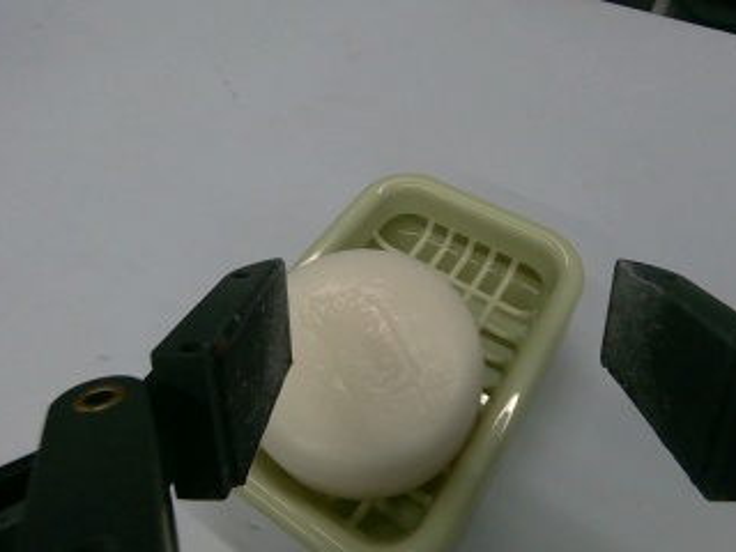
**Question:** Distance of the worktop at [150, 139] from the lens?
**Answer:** 10.3 inches

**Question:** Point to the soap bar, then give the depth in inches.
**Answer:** [380, 369], 4.9 inches

